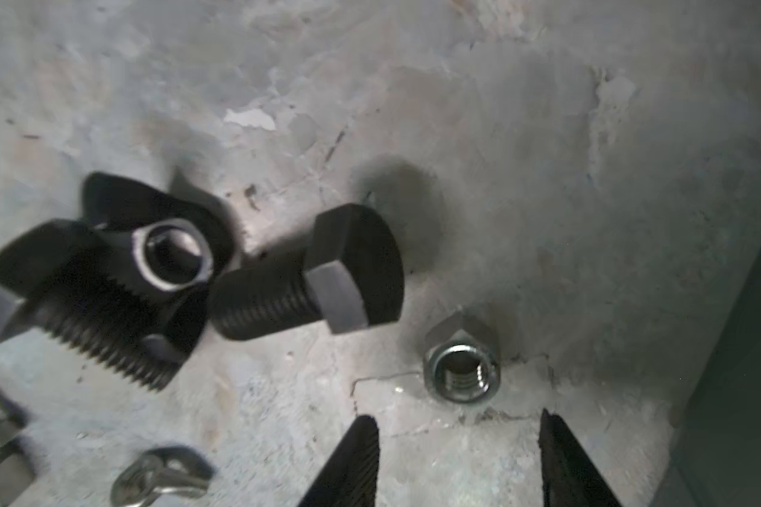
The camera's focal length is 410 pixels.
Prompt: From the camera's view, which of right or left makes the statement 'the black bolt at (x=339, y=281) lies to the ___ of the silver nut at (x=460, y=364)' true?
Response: left

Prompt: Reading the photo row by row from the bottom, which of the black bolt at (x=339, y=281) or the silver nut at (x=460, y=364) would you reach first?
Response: the silver nut

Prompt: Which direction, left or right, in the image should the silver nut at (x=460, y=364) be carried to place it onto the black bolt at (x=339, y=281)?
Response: left

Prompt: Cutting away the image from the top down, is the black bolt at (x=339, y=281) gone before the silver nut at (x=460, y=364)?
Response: yes

